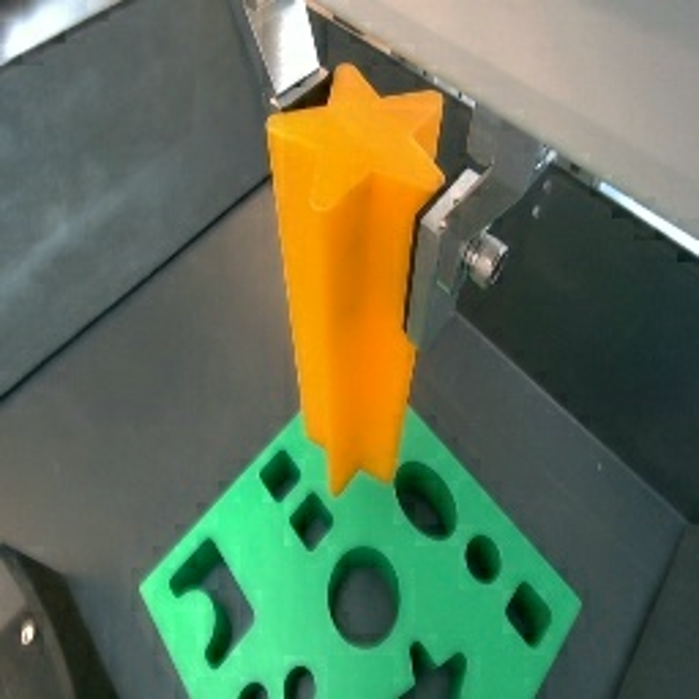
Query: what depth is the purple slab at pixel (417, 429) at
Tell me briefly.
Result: No purple slab in view, so I can't say.
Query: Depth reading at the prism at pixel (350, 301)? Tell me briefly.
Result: It's about 5.3 inches away.
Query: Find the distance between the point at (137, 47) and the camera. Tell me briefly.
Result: The depth is 16.5 inches.
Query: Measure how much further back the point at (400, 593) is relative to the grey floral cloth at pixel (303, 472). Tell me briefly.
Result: The camera can't see the grey floral cloth from here.
